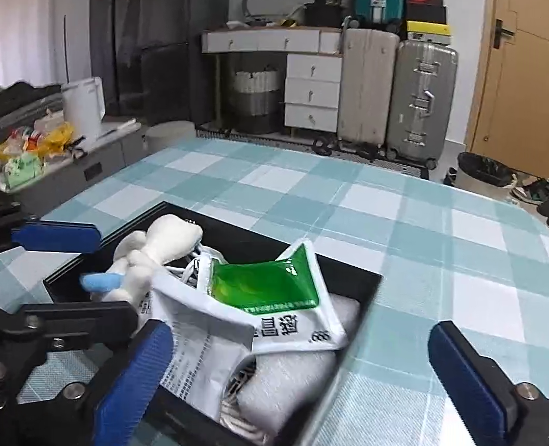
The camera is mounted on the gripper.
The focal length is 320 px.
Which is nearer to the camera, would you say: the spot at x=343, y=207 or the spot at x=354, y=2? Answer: the spot at x=343, y=207
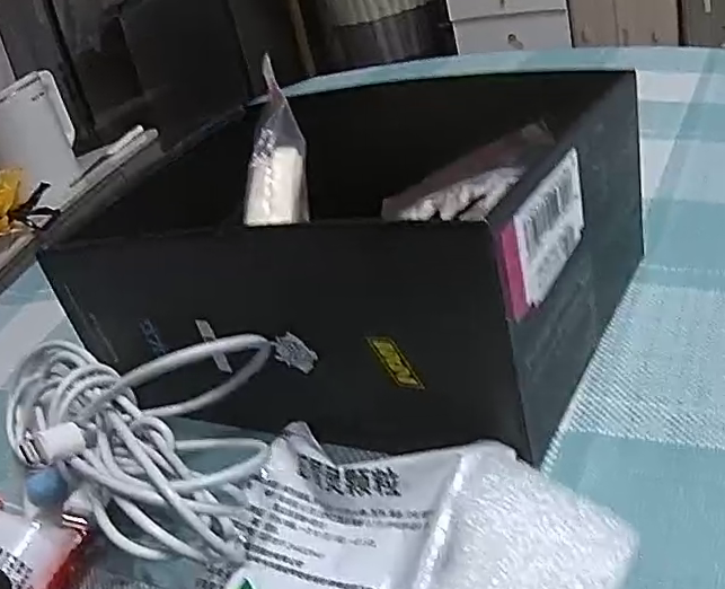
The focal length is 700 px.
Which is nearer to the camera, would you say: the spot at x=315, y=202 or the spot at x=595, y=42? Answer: the spot at x=315, y=202
